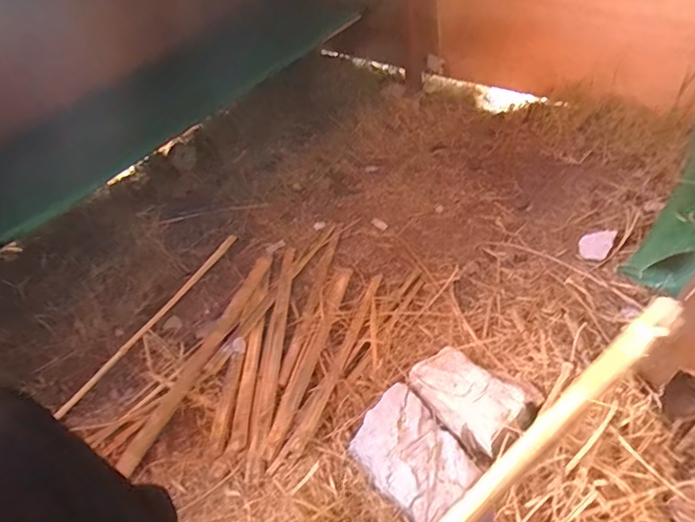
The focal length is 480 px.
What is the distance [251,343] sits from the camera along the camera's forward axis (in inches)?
39.39

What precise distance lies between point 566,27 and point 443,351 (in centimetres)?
116.4

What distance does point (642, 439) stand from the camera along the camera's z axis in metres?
0.722

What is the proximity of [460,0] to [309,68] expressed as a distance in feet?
1.885

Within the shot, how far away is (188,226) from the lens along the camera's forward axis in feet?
4.123

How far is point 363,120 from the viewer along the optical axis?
1.581 metres

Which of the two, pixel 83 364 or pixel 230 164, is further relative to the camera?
pixel 230 164

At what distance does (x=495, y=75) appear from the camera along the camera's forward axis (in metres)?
1.646

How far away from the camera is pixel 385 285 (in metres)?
1.096

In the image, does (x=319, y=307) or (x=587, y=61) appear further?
(x=587, y=61)

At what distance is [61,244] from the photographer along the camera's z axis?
4.239ft

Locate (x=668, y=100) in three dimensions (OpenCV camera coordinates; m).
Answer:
(0.916, -0.457, 1.381)

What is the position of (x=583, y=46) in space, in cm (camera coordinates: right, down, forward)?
(71.8, -65.1, 147.1)

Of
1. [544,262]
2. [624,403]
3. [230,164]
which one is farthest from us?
[230,164]

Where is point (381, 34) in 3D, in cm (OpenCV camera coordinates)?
(12.1, -81.3, 173.9)

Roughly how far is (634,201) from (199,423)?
1.118 m

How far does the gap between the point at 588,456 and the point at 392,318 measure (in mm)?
430

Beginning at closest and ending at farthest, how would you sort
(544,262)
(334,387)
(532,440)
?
1. (532,440)
2. (334,387)
3. (544,262)

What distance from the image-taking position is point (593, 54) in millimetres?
1460

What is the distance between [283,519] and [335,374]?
0.949 feet

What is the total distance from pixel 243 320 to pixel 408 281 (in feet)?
1.233

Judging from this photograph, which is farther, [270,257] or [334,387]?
[270,257]

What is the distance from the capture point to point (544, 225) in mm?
1187
